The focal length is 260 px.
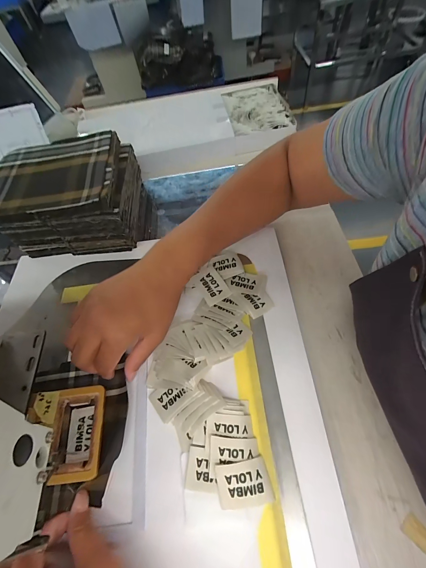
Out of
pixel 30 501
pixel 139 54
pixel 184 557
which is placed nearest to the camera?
pixel 30 501

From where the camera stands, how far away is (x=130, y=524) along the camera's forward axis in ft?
0.76

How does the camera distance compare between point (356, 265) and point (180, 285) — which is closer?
point (180, 285)

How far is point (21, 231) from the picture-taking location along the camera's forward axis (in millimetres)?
349

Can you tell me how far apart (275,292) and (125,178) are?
25.9cm

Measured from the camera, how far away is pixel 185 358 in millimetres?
281

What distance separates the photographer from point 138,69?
6.423 feet

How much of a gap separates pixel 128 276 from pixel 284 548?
26.6cm

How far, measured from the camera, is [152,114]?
2.246ft

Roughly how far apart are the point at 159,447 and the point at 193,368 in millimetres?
81

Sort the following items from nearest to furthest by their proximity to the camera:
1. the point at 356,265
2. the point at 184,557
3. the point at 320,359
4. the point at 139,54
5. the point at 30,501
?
1. the point at 30,501
2. the point at 184,557
3. the point at 320,359
4. the point at 356,265
5. the point at 139,54

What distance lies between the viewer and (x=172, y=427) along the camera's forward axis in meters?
0.26

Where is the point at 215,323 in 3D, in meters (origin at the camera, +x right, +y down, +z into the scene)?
(0.003, 0.045, 0.299)

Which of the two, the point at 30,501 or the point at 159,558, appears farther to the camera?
the point at 159,558

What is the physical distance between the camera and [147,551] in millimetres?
221

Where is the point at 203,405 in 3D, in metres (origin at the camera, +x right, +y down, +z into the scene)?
(-0.010, 0.121, 0.258)

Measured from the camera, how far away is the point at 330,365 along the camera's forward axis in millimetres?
293

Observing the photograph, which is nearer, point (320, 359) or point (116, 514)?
point (116, 514)

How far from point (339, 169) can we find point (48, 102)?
589 mm

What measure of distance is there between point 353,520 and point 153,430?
197 millimetres

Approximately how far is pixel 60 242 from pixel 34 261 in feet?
0.21

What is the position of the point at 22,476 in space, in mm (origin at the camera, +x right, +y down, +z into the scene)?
(-124, 126, 170)

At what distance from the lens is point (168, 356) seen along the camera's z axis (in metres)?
0.28
